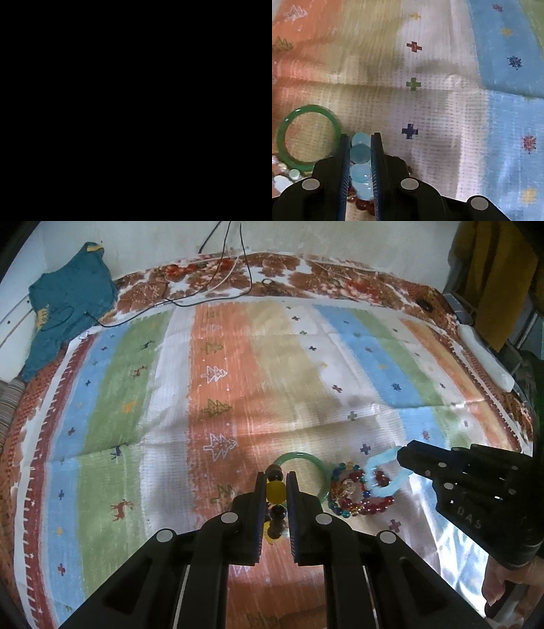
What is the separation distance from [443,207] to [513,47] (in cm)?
28.9

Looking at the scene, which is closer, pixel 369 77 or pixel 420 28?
pixel 369 77

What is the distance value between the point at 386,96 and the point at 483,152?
0.12 metres

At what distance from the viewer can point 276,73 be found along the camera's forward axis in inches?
9.72

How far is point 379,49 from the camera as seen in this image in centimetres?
27.1

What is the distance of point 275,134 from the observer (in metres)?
0.22

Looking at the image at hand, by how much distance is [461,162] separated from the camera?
0.710 ft

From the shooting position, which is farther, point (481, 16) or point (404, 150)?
point (481, 16)

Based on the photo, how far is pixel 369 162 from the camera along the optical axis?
0.380ft

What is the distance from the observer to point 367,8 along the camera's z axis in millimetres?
305

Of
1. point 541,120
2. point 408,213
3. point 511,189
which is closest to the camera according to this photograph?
point 408,213

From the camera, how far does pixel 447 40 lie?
0.28 metres

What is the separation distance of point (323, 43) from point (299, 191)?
24.6cm

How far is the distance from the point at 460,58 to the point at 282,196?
0.25 meters

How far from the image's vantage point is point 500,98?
0.24 metres

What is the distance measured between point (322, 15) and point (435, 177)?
0.887 feet

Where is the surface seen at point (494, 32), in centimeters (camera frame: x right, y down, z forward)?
(13.2, -11.0, 30.1)

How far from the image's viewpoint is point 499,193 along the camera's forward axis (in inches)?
8.13

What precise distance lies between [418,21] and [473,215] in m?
0.28

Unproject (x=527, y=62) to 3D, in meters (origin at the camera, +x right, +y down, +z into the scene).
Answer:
(0.172, -0.062, 0.281)

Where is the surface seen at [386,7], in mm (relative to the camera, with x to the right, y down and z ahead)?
(-27, -152, 308)

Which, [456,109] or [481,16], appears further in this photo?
[481,16]

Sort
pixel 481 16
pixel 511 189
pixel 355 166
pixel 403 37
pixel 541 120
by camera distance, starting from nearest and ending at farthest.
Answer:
pixel 355 166
pixel 511 189
pixel 541 120
pixel 403 37
pixel 481 16
